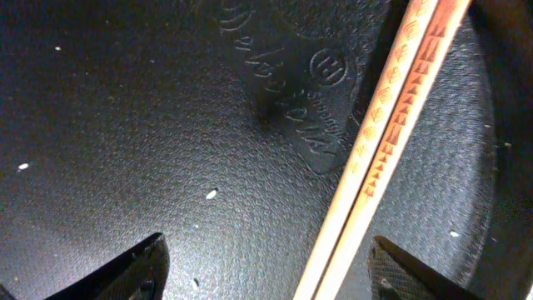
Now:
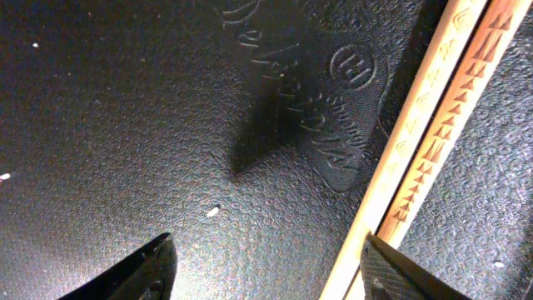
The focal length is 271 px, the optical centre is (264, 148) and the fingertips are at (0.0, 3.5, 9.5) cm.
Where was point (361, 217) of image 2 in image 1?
[338, 196]
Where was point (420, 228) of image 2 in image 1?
[389, 204]
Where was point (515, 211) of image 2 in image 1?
[463, 186]
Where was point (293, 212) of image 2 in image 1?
[281, 193]
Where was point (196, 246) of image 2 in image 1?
[196, 226]
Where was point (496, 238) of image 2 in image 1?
[450, 211]
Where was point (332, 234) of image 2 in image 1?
[315, 212]
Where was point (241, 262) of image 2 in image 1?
[236, 241]
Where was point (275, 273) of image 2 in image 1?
[266, 249]
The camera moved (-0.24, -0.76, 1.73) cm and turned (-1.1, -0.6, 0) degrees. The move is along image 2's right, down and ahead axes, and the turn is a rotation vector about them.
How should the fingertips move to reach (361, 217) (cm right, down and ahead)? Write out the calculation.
Match in image 1: (338, 196)
Lens distortion: small
Corrected for the turn = (338, 196) rotated by (1.1, 0.6, 0) degrees = (341, 191)
Disparity in y = 191 − 217 = -26 px
Pixels from centre = 191 − 148 = 43 px
Depth = (focal length × move down − pixels from centre × move ahead) / disparity = (271 × (-0.76) − 43 × 1.73) / (-26) = (-205.96 − 74.39) / (-26) = -280.35 / (-26) = 10.8 cm
Right of the camera = (x − centre x) × depth / focal length = (361 − 264) × 10.8 / 271 = 3.9 cm
Down from the camera = (y − centre y) × depth / focal length = (217 − 148) × 10.8 / 271 = 2.7 cm
Offset = (right, down, depth) − fingertips = (3.9, 2.7, 10.8) − (0.0, 3.5, 9.5) = (3.9, -0.8, 1.3) cm
If I closed now, would that point be between the fingertips? no
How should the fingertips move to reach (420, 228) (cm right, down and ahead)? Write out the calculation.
Match in image 1: (389, 204)
Lens distortion: small
Corrected for the turn = (389, 204) rotated by (1.1, 0.6, 0) degrees = (392, 199)
Disparity in y = 199 − 228 = -29 px
Pixels from centre = 199 − 148 = 51 px
Depth = (focal length × move down − pixels from centre × move ahead) / disparity = (271 × (-0.76) − 51 × 1.73) / (-29) = (-205.96 − 88.23) / (-29) = -294.19 / (-29) = 10.1 cm
Right of the camera = (x − centre x) × depth / focal length = (420 − 264) × 10.1 / 271 = 5.8 cm
Down from the camera = (y − centre y) × depth / focal length = (228 − 148) × 10.1 / 271 = 3.0 cm
Offset = (right, down, depth) − fingertips = (5.8, 3.0, 10.1) − (0.0, 3.5, 9.5) = (5.8, -0.5, 0.6) cm
If I closed now, would that point be between the fingertips? no
